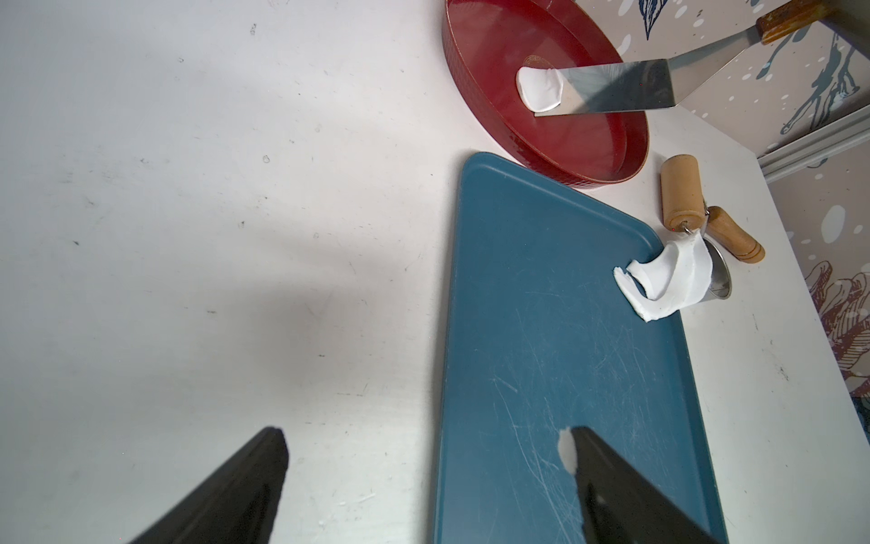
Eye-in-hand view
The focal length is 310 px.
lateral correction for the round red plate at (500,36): right
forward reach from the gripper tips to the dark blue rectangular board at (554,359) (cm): 12.3
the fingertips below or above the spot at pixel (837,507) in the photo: above
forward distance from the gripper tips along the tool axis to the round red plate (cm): 38.2
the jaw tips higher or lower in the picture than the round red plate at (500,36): lower
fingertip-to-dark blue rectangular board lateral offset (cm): right: 10.0
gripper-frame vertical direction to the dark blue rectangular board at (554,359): down
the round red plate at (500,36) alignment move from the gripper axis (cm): right: 8.5, up: 15.2
